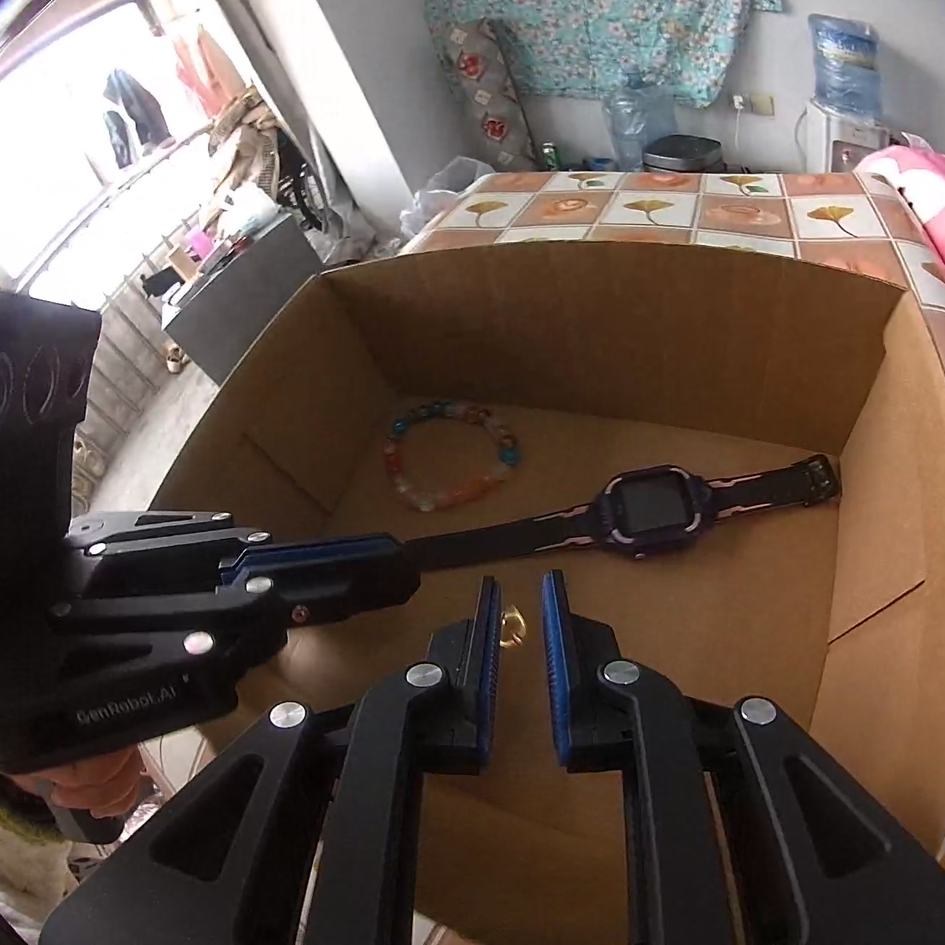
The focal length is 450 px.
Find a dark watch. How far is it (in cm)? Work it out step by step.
Position in the image: (649, 509)
Opposite edges: (612, 479), (635, 558)
Apparent size = sqrt((635 - 612)**2 + (558 - 479)**2) = 82 px
Physical size ~ 3.9 cm
Depth = focal length * physical size / apparent size = 450 * 3.9 / 82 = 21.4 cm
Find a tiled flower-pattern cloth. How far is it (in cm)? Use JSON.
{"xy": [847, 221], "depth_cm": 28.0}
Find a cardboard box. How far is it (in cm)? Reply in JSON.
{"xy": [616, 355], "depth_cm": 20.8}
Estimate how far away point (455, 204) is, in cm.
49.1
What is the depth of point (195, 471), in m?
0.18
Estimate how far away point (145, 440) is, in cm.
150.8
